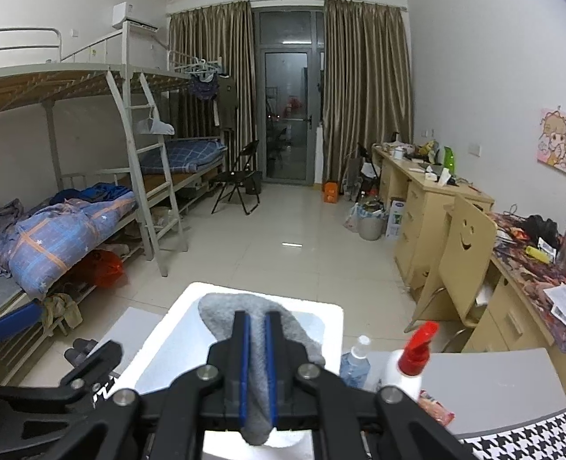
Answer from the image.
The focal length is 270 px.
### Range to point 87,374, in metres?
Maybe 0.104 metres.

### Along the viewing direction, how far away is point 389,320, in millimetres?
About 1512 millimetres.

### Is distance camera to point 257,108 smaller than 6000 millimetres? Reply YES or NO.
YES.

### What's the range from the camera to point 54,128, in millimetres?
Its depth is about 1633 millimetres.

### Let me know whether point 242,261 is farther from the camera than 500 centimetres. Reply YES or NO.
NO.

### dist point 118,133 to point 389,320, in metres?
That's roughly 3.164 metres.

